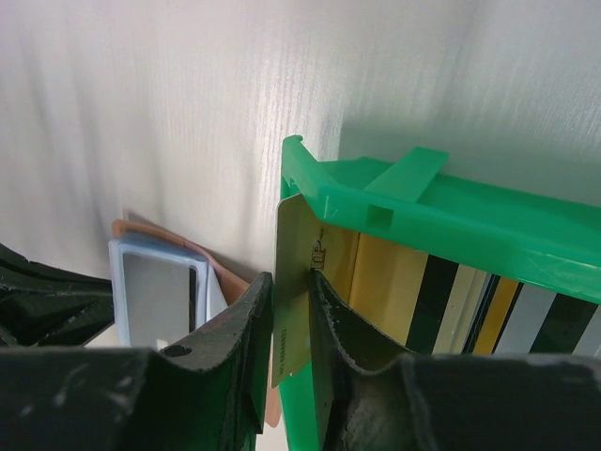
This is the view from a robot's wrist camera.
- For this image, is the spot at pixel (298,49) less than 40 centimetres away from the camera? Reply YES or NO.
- YES
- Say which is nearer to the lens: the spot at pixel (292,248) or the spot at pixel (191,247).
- The spot at pixel (292,248) is nearer.
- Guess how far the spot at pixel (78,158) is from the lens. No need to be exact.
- Depth: 28 centimetres.
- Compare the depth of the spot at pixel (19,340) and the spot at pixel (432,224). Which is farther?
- The spot at pixel (19,340) is more distant.
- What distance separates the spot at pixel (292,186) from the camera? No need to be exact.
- That's 14 centimetres.
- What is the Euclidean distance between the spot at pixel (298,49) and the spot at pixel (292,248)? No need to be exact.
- My estimate is 10 centimetres.
